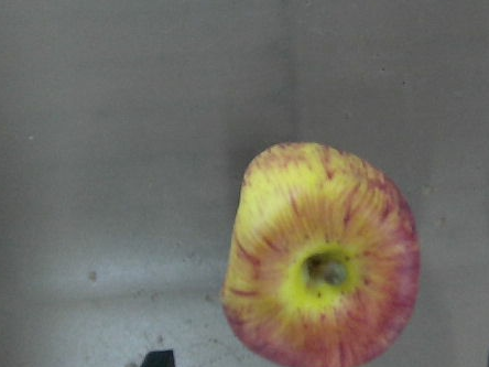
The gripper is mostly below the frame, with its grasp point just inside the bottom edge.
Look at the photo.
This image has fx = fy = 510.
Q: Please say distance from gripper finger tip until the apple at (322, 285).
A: Approximately 0.029 metres.
